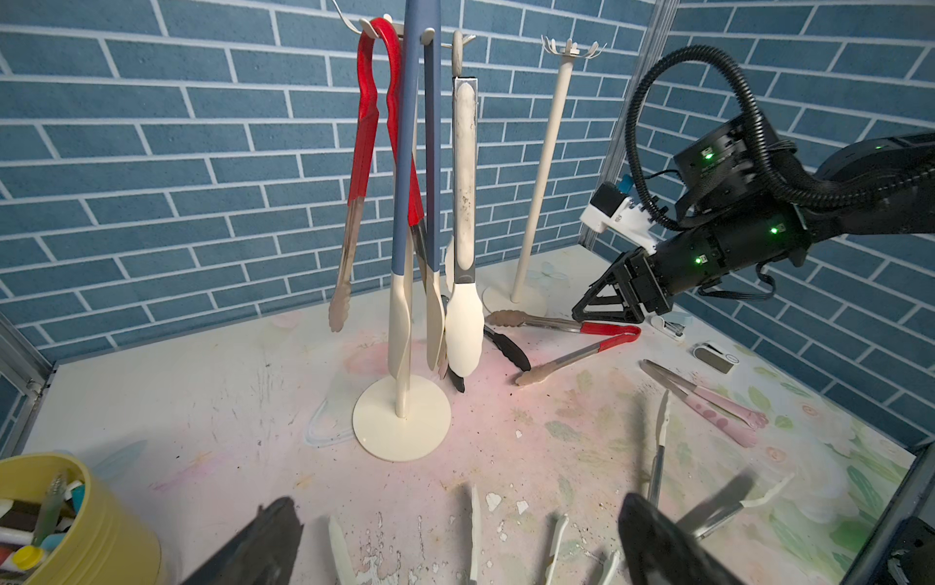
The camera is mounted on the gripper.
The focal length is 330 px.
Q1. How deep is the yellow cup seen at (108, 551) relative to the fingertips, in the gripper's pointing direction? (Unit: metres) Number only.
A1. 0.077

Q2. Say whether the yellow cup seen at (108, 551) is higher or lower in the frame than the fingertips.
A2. lower

